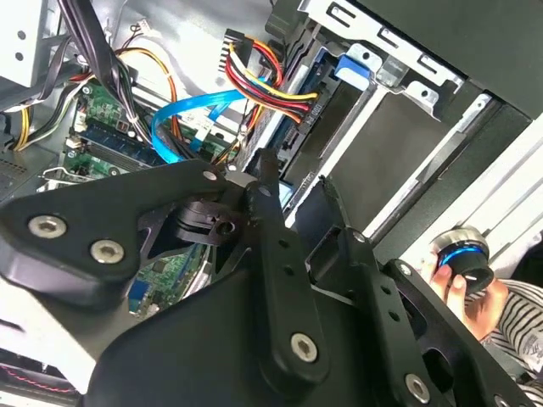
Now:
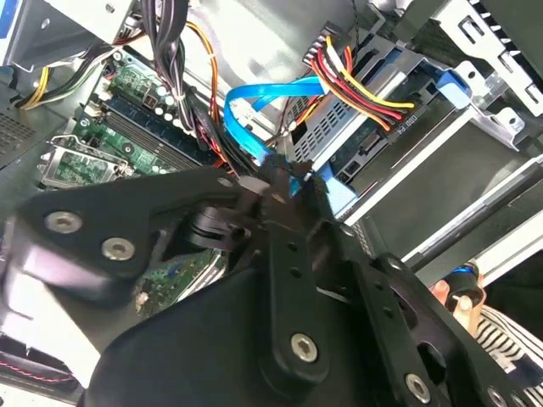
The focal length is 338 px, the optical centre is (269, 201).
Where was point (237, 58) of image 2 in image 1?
[198, 72]
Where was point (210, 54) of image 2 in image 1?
[167, 74]
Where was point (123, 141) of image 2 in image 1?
[108, 166]
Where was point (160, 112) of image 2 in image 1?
[133, 134]
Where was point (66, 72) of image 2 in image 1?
[46, 111]
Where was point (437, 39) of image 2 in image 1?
hidden
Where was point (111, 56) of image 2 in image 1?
[80, 91]
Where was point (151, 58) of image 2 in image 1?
hidden
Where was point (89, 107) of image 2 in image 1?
[69, 140]
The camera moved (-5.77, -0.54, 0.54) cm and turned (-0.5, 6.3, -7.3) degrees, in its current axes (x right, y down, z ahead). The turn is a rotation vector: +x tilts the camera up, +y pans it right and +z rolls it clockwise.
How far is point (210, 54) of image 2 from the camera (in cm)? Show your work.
Same point in image 1: (167, 74)
Lens distortion: small
Corrected for the turn = (167, 74) rotated by (0.5, -6.3, 7.3) degrees = (143, 51)
Disparity in x = 143 − 210 = -67 px
Pixels from centre = 143 − 269 = -126 px
Depth = (focal length × move right − pixels from centre × move ahead) ÷ disparity = (338 × (-5.77) − (-126) × 0.54) ÷ (-67) = (-1950.26 − (-68.04)) ÷ (-67) = -1882.22 ÷ (-67) = 28.1 cm
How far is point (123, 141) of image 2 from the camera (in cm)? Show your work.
Same point in image 1: (108, 166)
Lens distortion: small
Corrected for the turn = (108, 166) rotated by (0.5, -6.3, 7.3) degrees = (66, 137)
Disparity in x = 66 − 123 = -57 px
Pixels from centre = 66 − 269 = -203 px
Depth = (focal length × move right − pixels from centre × move ahead) ÷ disparity = (338 × (-5.77) − (-203) × 0.54) ÷ (-57) = (-1950.26 − (-109.62)) ÷ (-57) = -1840.64 ÷ (-57) = 32.3 cm
